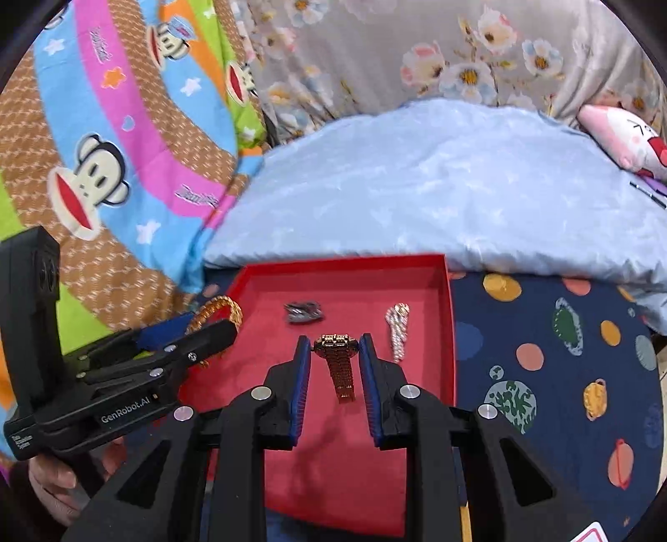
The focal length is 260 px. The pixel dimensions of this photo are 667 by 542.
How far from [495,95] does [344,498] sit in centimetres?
112.7

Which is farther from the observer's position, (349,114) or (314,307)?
(349,114)

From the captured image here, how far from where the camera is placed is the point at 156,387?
0.282 feet

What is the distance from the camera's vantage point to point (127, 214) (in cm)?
37.6

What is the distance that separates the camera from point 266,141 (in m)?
0.851

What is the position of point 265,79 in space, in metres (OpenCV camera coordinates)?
(-0.277, -0.804, 0.775)

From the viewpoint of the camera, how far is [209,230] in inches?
17.16

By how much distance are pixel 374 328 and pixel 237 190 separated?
0.470 meters

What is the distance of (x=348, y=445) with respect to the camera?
6.91 inches

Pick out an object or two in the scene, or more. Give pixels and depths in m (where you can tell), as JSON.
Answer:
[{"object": "monkey-print blanket", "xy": [104, 167]}, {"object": "gold watch", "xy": [336, 344], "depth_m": 0.125}, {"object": "navy planet-print sheet", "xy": [542, 355], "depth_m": 0.175}]

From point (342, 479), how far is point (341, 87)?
1101mm

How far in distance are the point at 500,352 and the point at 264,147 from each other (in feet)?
3.006

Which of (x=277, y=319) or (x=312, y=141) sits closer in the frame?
(x=277, y=319)

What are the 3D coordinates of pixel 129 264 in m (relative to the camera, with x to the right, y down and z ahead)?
(-0.366, -0.029, 0.353)

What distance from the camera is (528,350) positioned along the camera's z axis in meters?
0.184

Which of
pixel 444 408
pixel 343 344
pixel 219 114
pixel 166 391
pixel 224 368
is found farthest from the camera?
pixel 219 114

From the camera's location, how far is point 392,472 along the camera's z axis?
0.150 m

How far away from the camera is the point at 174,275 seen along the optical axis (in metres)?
0.358
